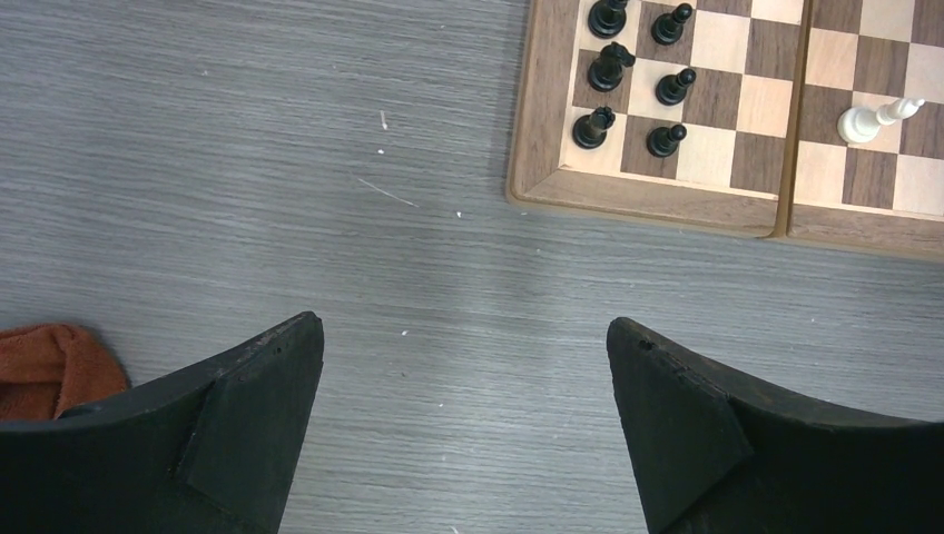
Q: Looking down the gripper's axis, how far ahead of the tips is the cream-white pawn?
A: 136mm more.
Q: Looking down the gripper's axis, how far ahead of the tips is the wooden chessboard located at (726, 186)?
A: 114mm more.
Q: Looking down the gripper's axis, how far ahead of the tips is the board located at (869, 186)?
A: 117mm more.
Q: Looking down the gripper's axis, how far ahead of the tips is the orange cloth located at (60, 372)?
A: 33mm more.
Q: Looking at the image, is the orange cloth situated on the gripper's left or right?
A: From what I can see, left.
Q: State the lateral offset of the board located at (869, 186) with respect to the gripper tips.
A: 218mm to the right, approximately.
Q: How far should the hand move laterally to line up with the wooden chessboard located at (726, 186)?
A: About 137mm to the right.
Q: which way to nudge the arm for the cream-white pawn, left or right
A: That's right.
